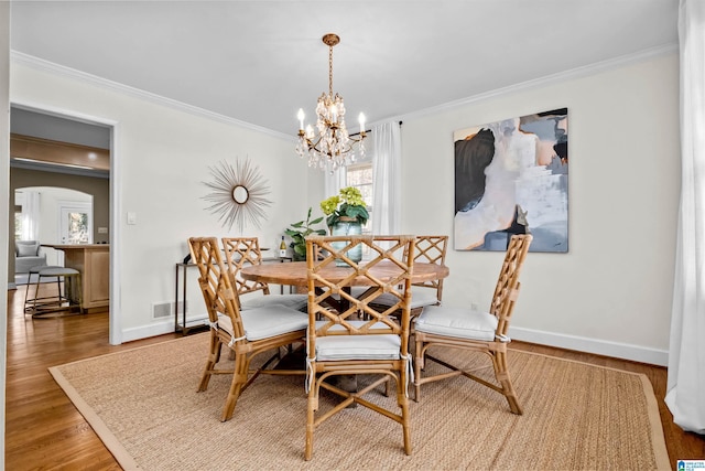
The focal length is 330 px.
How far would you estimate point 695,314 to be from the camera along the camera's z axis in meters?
1.74

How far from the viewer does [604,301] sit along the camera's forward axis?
2834 mm

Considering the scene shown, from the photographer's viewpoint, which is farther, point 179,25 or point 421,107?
point 421,107

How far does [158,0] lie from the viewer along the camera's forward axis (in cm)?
203

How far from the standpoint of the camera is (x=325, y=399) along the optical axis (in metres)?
2.02

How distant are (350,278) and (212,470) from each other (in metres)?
1.01

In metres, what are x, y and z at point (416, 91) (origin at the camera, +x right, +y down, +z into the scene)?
(0.64, -1.43, 3.30)

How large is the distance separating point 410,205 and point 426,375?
2.09m

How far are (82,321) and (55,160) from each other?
134 inches

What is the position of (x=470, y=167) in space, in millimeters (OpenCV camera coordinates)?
(1251, -722, 3512)

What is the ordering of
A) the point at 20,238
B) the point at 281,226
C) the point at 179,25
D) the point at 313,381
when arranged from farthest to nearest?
1. the point at 20,238
2. the point at 281,226
3. the point at 179,25
4. the point at 313,381

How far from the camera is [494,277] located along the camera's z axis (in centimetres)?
340

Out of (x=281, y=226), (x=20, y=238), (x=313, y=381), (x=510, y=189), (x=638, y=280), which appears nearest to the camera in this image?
(x=313, y=381)

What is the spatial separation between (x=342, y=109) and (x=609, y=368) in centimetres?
279

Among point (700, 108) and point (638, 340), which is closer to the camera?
point (700, 108)

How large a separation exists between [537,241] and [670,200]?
0.97m

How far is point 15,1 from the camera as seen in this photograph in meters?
2.00

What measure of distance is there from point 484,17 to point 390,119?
1.93 meters

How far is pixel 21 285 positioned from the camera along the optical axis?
22.7 feet

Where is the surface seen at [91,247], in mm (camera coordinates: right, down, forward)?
(-3479, 162, 4438)

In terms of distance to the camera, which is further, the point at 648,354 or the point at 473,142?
the point at 473,142

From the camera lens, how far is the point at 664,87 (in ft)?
8.47

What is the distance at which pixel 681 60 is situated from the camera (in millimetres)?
2008
